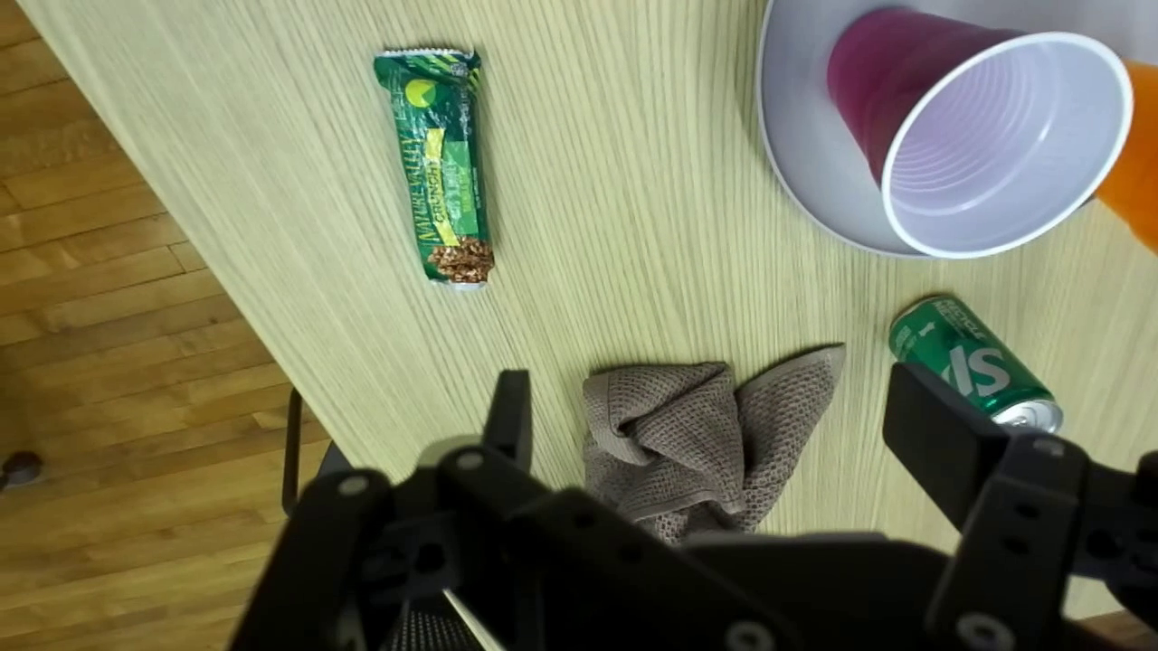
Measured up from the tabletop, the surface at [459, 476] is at 10.9 inches.
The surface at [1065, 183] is 4.5 inches above the tabletop.
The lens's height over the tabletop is 13.7 inches.
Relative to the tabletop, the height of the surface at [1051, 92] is 3.5 inches.
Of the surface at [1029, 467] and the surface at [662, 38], the surface at [662, 38] is lower.
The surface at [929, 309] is 0.6 inches above the tabletop.
